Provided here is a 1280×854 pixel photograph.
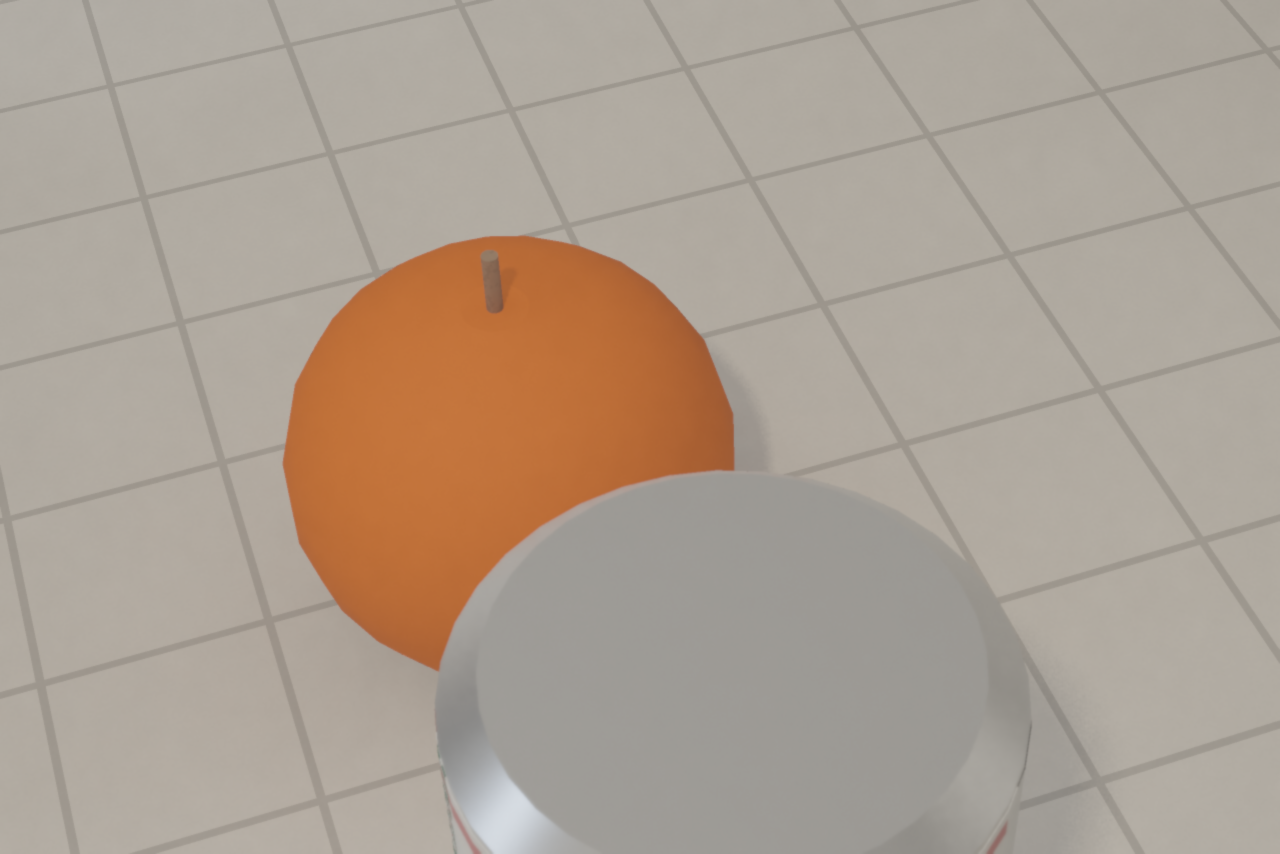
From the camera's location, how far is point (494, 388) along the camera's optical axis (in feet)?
1.084

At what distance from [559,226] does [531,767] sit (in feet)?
0.845

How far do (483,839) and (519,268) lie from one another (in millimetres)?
159

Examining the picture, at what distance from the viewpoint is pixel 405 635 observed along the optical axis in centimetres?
34.4

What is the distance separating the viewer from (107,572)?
1.284 feet

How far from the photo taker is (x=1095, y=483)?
0.398 meters

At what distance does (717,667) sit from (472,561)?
129mm

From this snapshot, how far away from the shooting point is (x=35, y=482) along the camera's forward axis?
0.406 metres

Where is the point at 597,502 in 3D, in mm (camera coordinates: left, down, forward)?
(4, 7, 220)

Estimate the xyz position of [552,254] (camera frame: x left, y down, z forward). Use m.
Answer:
(0.013, -0.026, 0.351)

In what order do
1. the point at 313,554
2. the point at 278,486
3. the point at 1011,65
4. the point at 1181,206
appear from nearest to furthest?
1. the point at 313,554
2. the point at 278,486
3. the point at 1181,206
4. the point at 1011,65

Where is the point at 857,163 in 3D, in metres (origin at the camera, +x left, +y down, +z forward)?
(-0.043, -0.052, 0.457)

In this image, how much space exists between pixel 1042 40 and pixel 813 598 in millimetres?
295

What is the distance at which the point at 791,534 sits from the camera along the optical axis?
0.216 metres

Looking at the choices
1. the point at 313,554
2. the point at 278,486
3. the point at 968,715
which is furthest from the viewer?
the point at 278,486

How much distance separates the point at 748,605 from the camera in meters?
0.210

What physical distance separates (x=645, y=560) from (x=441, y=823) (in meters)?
0.152

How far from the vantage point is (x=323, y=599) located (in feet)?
1.266

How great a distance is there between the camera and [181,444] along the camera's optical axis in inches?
16.18

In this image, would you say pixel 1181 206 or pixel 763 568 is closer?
pixel 763 568

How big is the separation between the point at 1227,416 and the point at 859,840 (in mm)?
233

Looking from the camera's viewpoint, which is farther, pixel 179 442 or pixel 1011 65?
pixel 1011 65
